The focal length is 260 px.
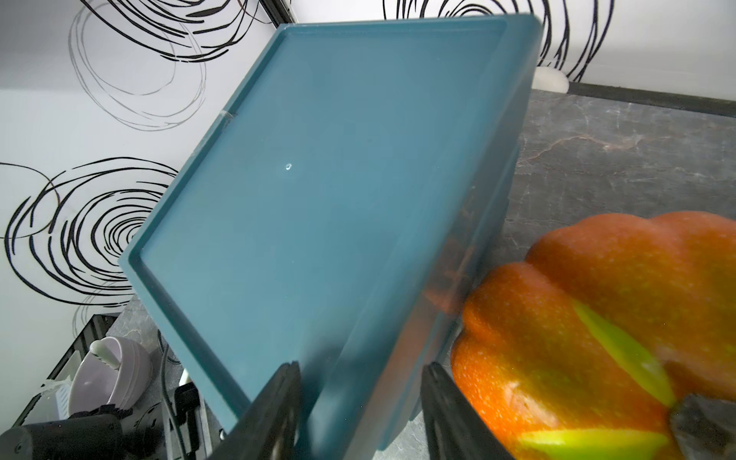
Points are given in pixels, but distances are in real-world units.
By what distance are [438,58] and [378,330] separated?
0.124 meters

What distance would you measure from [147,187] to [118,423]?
45.7cm

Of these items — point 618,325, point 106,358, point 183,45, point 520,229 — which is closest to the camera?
point 618,325

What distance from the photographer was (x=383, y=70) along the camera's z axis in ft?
0.466

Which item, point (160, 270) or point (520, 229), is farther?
point (520, 229)

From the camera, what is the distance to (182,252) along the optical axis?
0.507 feet

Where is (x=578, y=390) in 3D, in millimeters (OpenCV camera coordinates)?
(113, 78, 133)

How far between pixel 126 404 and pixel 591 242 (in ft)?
1.922

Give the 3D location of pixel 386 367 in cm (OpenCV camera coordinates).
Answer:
(0.9, 4.5, 9.0)

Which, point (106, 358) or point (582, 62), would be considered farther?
point (106, 358)

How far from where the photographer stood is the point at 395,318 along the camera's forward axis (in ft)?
0.296

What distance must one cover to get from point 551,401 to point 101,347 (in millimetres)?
592

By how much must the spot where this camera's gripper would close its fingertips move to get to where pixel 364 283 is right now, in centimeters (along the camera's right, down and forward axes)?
(0.1, -3.0, 0.7)

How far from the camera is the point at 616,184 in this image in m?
0.271

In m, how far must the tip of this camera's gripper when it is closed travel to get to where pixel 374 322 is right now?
0.021

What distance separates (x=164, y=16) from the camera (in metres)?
0.457

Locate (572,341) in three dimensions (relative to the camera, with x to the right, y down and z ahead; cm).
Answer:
(11.7, 5.8, 14.2)

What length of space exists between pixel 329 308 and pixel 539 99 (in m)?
0.392

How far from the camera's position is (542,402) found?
0.452 feet

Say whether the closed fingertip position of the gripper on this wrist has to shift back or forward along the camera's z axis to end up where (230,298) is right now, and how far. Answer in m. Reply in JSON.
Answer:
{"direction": "forward", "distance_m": 0.031}

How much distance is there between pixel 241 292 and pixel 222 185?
0.238ft

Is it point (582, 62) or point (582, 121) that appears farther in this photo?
point (582, 62)

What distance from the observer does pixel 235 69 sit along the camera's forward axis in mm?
568

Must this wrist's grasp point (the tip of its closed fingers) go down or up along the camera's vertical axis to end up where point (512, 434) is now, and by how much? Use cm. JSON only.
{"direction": "down", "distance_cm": 5.7}

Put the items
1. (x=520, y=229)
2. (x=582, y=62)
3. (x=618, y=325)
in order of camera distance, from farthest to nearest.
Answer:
(x=582, y=62)
(x=520, y=229)
(x=618, y=325)

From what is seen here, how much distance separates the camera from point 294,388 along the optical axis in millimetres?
82

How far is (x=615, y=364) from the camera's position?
0.132m
